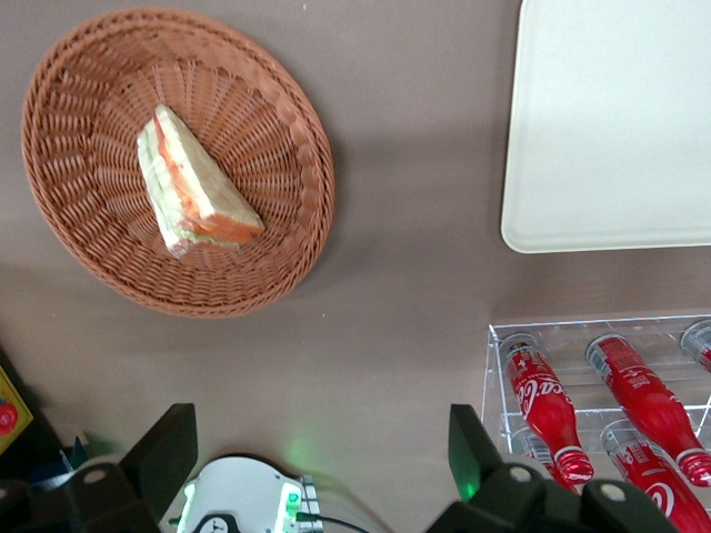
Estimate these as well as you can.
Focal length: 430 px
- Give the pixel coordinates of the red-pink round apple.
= no red-pink round apple visible
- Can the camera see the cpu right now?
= no
- Is a sandwich visible?
= yes
